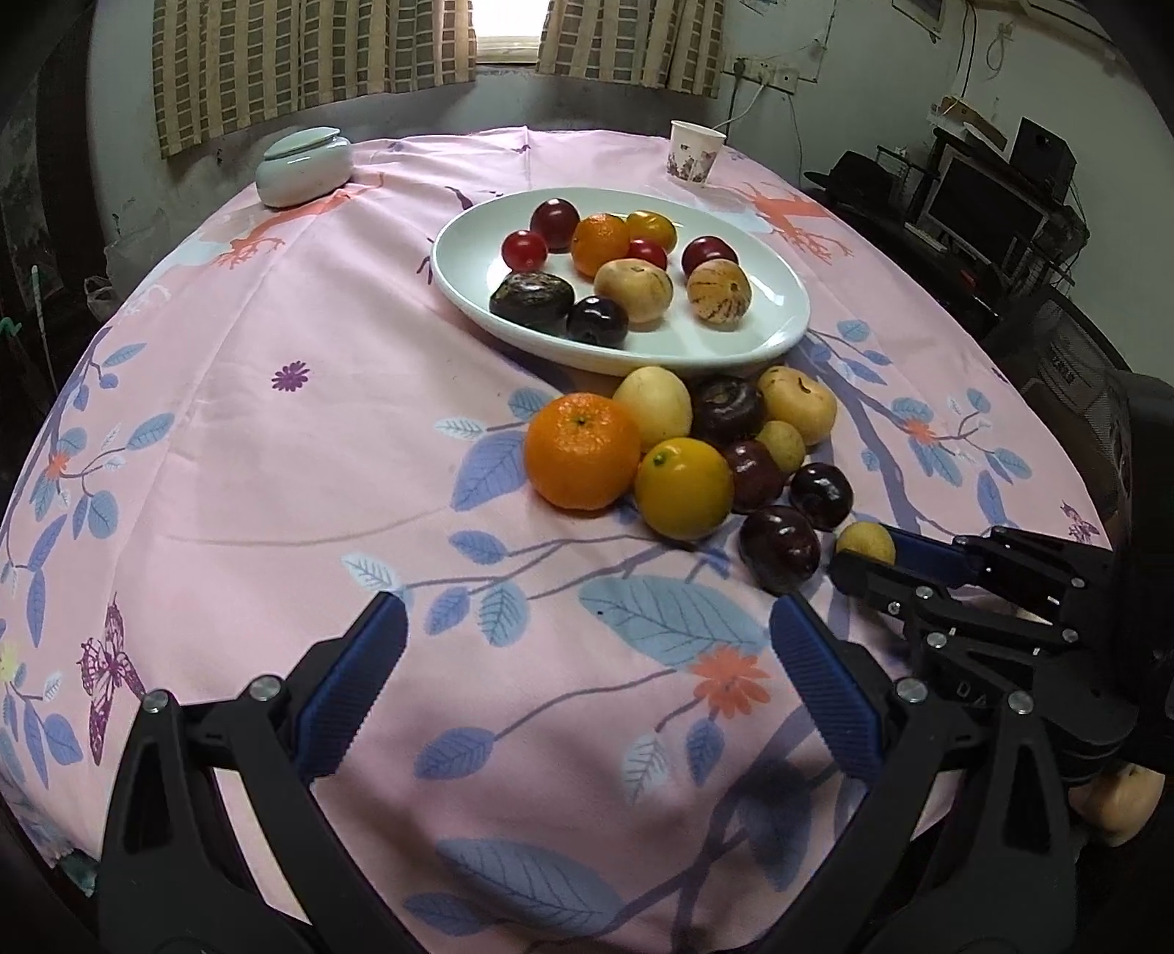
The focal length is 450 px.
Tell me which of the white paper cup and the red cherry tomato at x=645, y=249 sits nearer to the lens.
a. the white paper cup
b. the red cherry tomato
b. the red cherry tomato
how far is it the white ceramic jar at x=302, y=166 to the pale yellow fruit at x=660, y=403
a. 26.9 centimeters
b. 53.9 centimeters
b. 53.9 centimeters
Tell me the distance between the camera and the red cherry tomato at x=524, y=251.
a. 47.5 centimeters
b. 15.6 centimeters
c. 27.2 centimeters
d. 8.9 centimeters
c. 27.2 centimeters
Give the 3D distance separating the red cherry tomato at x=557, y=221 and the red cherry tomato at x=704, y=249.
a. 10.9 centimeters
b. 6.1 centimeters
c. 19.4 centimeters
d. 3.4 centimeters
a. 10.9 centimeters
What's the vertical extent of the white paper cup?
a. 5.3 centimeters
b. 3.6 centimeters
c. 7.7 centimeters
c. 7.7 centimeters
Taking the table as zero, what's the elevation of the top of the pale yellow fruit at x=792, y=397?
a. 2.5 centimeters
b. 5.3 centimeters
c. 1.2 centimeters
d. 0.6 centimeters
a. 2.5 centimeters
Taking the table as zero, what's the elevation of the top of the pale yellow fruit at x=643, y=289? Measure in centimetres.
3.5 centimeters.
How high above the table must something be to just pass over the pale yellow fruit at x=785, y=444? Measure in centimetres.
1.9 centimeters.
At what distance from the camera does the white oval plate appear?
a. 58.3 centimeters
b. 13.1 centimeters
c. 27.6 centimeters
c. 27.6 centimeters
